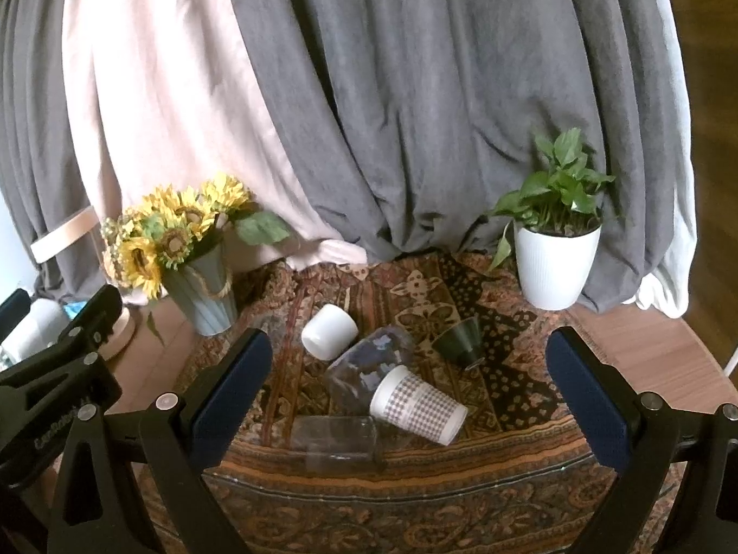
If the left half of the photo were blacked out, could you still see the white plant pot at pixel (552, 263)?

yes

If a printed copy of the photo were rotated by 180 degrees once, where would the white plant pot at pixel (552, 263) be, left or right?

left

